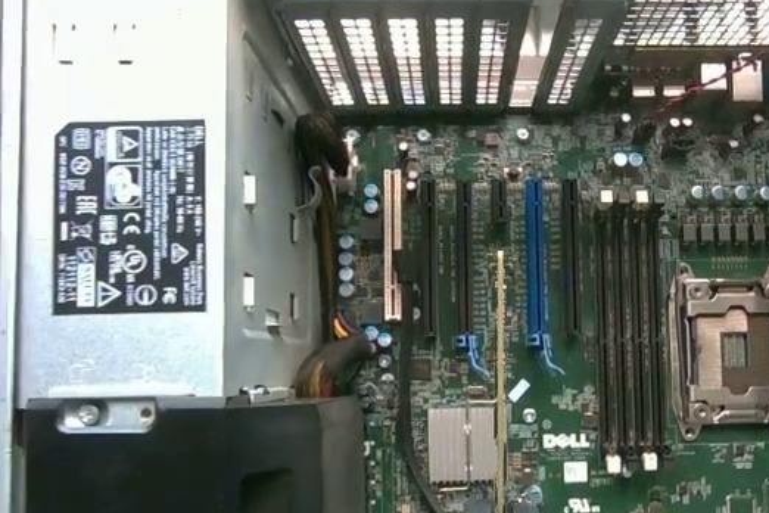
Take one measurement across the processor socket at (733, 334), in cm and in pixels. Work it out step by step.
Actual size ≈ 8.3 cm
Edge pixels: (730, 280), (740, 423)
Size in pixels = sqrt((740 - 730)^2 + (423 - 280)^2) = 143 px
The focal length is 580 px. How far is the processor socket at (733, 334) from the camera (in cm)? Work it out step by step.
Depth = focal length * actual size / size in pixels = 580 * 8.3 / 143 = 33.7 cm
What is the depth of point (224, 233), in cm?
19.3
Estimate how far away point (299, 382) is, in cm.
26.5
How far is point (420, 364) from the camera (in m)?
0.335
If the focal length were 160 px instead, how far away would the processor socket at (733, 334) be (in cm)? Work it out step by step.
Depth = focal length * actual size / size in pixels = 160 * 8.3 / 143 = 9.3 cm
